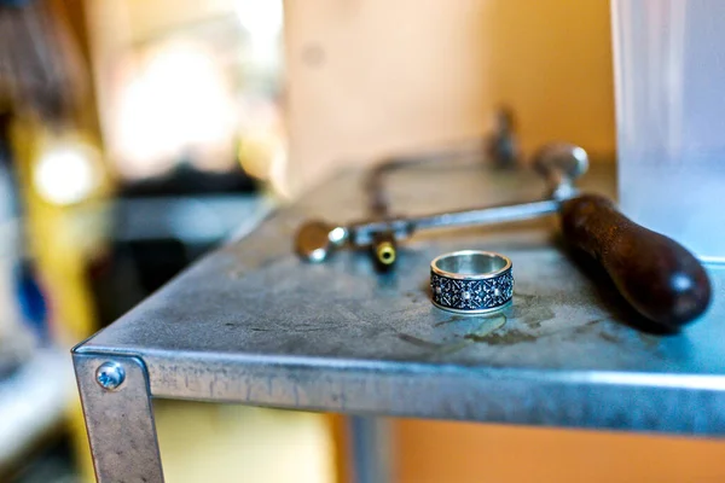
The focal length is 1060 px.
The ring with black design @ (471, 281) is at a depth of 281 mm.
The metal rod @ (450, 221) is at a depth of 344 mm.
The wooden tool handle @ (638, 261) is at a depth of 264 mm.
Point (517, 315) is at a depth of 281 mm.
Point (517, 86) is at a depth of 480 mm.
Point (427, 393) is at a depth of 258 mm.
